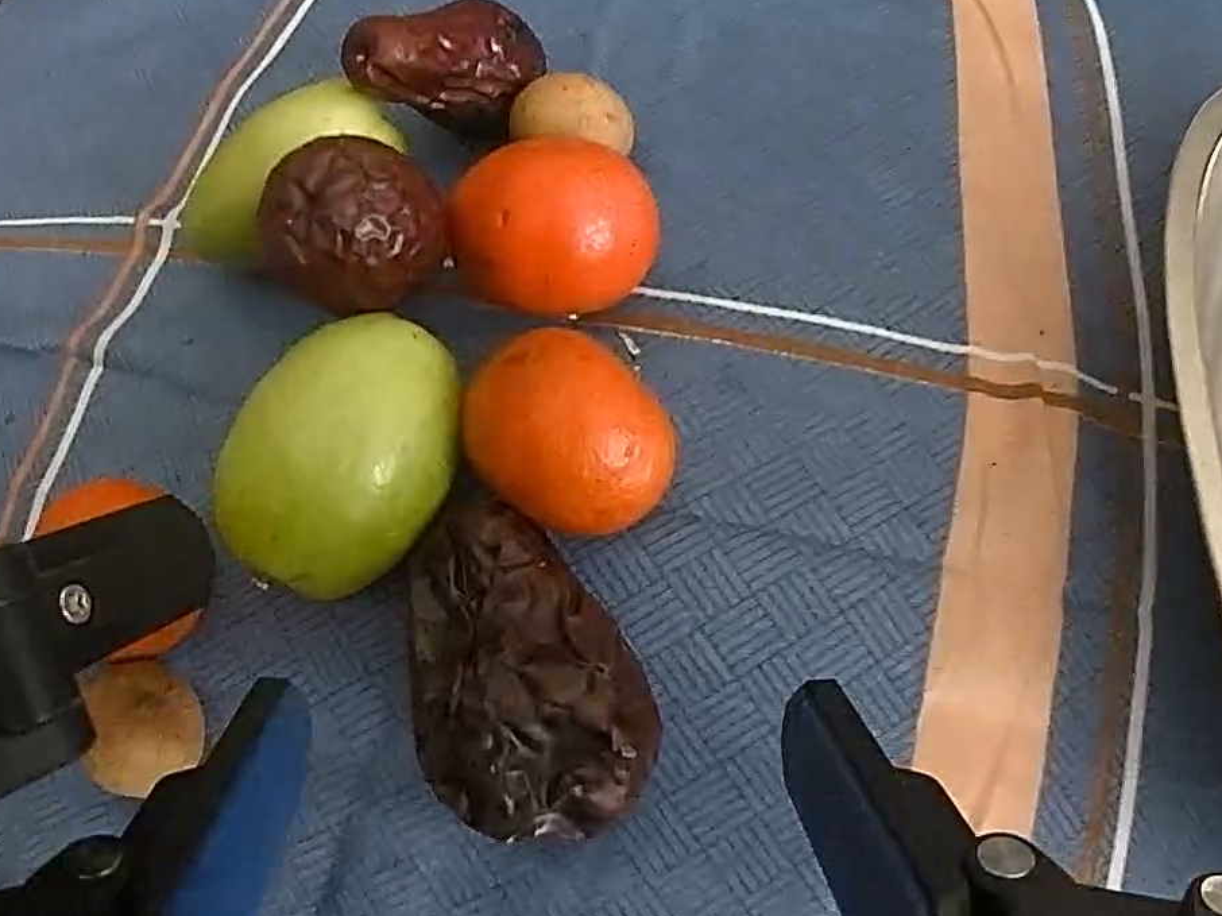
Suppose the image were accidentally flipped horizontally. Would the long wrinkled dark fruit located at [540, 729] then show up to the left or right of the green fruit located at [337, 460]? -> Left.
With x increasing rightward, is the step dx from the image centre to the green fruit located at [337, 460] positive? -> No.
